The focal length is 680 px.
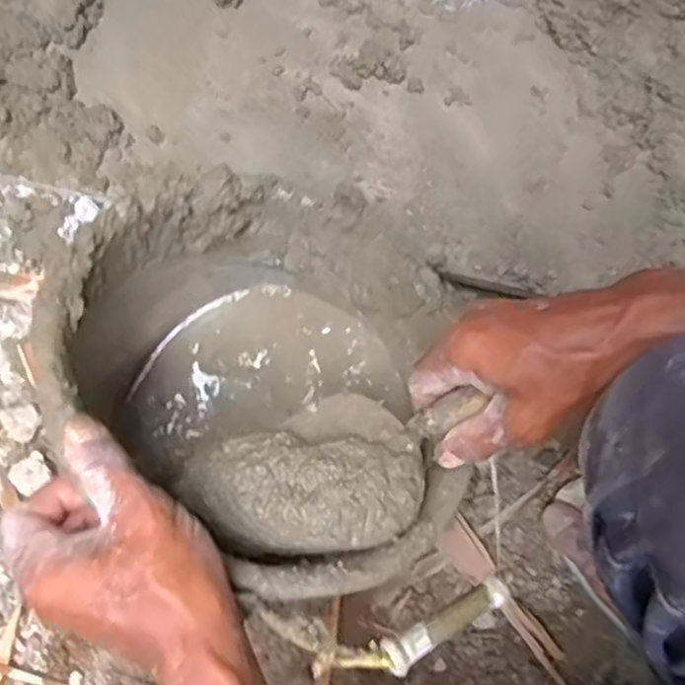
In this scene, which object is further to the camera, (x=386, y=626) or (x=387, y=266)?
(x=386, y=626)

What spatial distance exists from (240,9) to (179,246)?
1.057 feet

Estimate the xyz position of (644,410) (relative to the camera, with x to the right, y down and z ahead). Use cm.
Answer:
(10.2, 2.3, 23.0)

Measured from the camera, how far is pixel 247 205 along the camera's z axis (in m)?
0.51

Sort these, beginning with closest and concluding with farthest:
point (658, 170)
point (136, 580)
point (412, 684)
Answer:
point (136, 580) < point (412, 684) < point (658, 170)

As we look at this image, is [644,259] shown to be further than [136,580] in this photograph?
Yes

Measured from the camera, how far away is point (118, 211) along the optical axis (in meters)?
0.46

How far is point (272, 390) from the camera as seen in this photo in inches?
22.01

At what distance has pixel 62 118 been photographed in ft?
2.21

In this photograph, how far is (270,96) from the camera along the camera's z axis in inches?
26.81

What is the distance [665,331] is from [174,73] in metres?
0.55

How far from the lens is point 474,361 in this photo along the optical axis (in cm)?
37.0

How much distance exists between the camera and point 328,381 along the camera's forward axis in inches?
21.68

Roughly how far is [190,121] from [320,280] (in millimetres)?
243

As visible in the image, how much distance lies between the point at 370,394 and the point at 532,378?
194mm

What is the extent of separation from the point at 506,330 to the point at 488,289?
0.29 metres

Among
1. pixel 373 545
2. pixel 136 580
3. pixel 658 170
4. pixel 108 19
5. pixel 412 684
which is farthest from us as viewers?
pixel 108 19

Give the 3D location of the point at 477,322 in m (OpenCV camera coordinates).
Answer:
(0.074, -0.011, 0.373)

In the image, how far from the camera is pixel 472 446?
0.39 m

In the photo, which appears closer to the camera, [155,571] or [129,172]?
[155,571]

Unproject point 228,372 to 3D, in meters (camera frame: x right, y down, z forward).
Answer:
(-0.096, 0.025, 0.572)

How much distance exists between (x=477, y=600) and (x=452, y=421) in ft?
0.33

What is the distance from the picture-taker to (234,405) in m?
0.57
